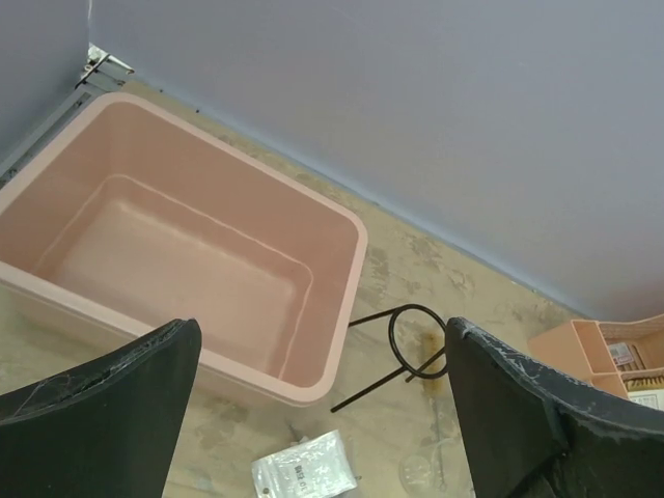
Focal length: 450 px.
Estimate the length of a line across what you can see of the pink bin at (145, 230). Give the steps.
Actual size ≈ 28.6 cm
Edges: (13, 179), (348, 315)
Size in pixels = sqrt((348 - 13)^2 + (315 - 179)^2) = 362 px
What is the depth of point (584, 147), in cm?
58.2
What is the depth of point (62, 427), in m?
0.075
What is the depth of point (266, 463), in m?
0.443
